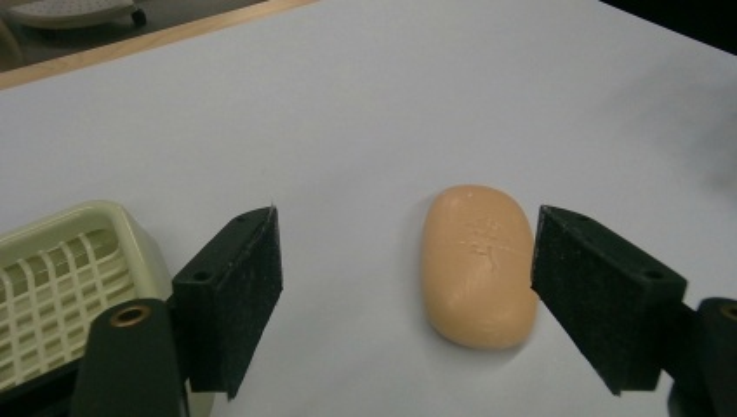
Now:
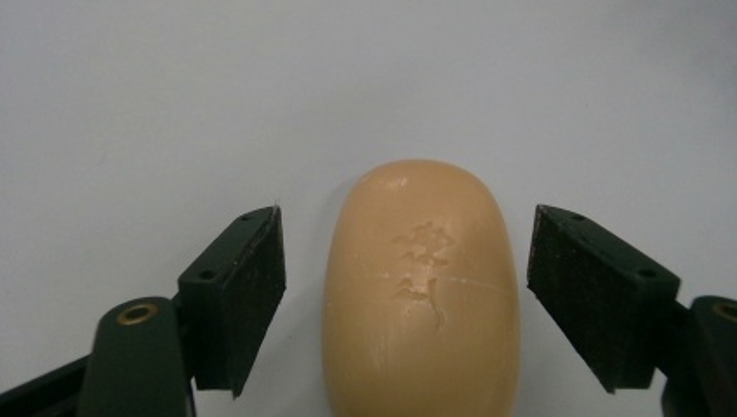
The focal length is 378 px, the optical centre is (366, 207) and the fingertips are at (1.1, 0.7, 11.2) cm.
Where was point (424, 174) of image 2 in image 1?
[480, 193]
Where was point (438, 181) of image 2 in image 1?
[488, 198]
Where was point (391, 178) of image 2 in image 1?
[458, 194]
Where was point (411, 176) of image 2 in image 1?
[473, 192]
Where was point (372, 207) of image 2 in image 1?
[448, 211]
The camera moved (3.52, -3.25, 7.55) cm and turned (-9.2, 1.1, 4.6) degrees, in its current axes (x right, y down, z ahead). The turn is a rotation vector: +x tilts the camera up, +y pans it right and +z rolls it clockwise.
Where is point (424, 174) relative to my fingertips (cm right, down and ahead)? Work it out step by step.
In image 1: (480, 193)
Lens distortion: small
With the camera's turn undone = (480, 193) rotated by (9.2, -1.1, -4.6) degrees = (470, 123)
Disparity in y = 123 − 174 = -51 px
Pixels from centre = 123 − 207 = -84 px
Depth = (focal length × move down − pixels from centre × move ahead) / disparity = (378 × (-3.25) − (-84) × 7.55) / (-51) = (-1228.5 − (-634.2)) / (-51) = -594.3 / (-51) = 11.7 cm
Right of the camera = (x − centre x) × depth / focal length = (424 − 366) × 11.7 / 378 = 1.8 cm
Down from the camera = (y − centre y) × depth / focal length = (174 − 207) × 11.7 / 378 = -1.0 cm
Offset = (right, down, depth) − fingertips = (1.8, -1.0, 11.7) − (1.1, 0.7, 11.2) = (0.7, -1.7, 0.5) cm
Is that point where the fingertips would close? maybe
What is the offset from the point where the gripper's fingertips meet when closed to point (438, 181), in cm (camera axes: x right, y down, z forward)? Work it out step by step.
In image 1: (488, 198)
Lens distortion: small
With the camera's turn undone = (488, 198) rotated by (9.2, -1.1, -4.6) degrees = (479, 127)
Disparity in y = 127 − 181 = -54 px
Pixels from centre = 127 − 207 = -80 px
Depth = (focal length × move down − pixels from centre × move ahead) / disparity = (378 × (-3.25) − (-80) × 7.55) / (-54) = (-1228.5 − (-604)) / (-54) = -624.5 / (-54) = 11.6 cm
Right of the camera = (x − centre x) × depth / focal length = (438 − 366) × 11.6 / 378 = 2.2 cm
Down from the camera = (y − centre y) × depth / focal length = (181 − 207) × 11.6 / 378 = -0.8 cm
Offset = (right, down, depth) − fingertips = (2.2, -0.8, 11.6) − (1.1, 0.7, 11.2) = (1.1, -1.5, 0.4) cm
Is that point where the fingertips would close? maybe
